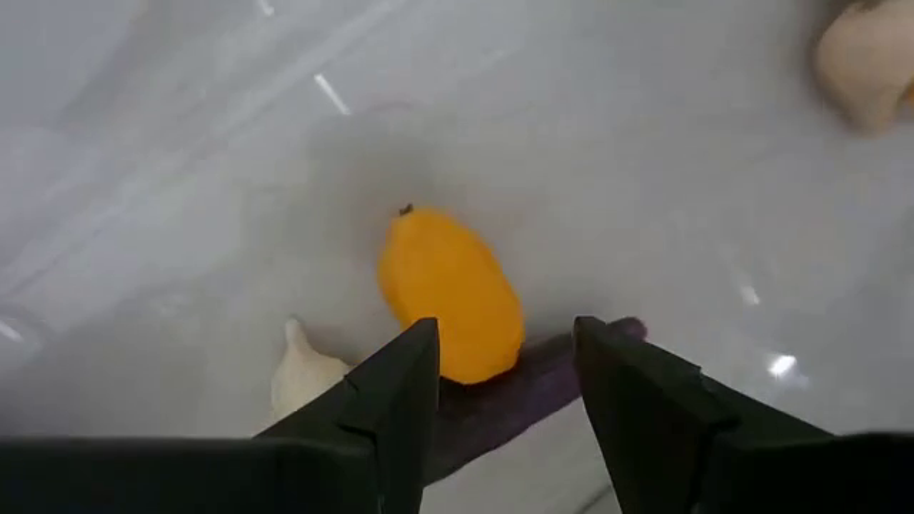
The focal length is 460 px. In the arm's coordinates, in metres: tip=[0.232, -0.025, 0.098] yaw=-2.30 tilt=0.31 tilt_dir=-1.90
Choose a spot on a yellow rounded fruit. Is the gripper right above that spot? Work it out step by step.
Yellow rounded fruit: pixel (443, 280)
Where the gripper would land: (439, 275)
Error right in the image ≈ 0.001 m
Error up in the image ≈ -0.003 m
Image right, in the arm's axes = (cos(yaw), sin(yaw)) = (cos(-2.30), sin(-2.30)) = (-0.666, -0.746)
Image up, in the arm's axes = (-sin(yaw), cos(yaw)) = (0.746, -0.666)
Move = error right × image right + error up × image up = 0.001 × (-0.666, -0.746) + (-0.003) × (0.746, -0.666) = (-0.003, 0.001) m
Goal = tip + move = (0.232, -0.025) + (-0.003, 0.001) = (0.229, -0.024) m
Length of the move = √((-0.003)² + 0.001²) = 0.003 m
Lined up (within 0.02 m)? 0.003 < 0.02, so yes
